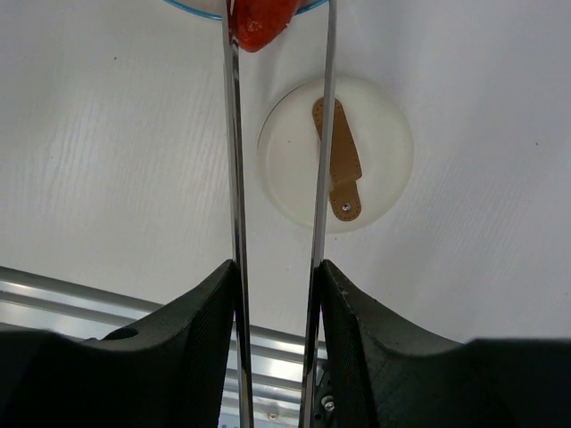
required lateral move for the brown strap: Right.
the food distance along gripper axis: 113mm.
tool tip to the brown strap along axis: 78mm.
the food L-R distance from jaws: Left 8mm.
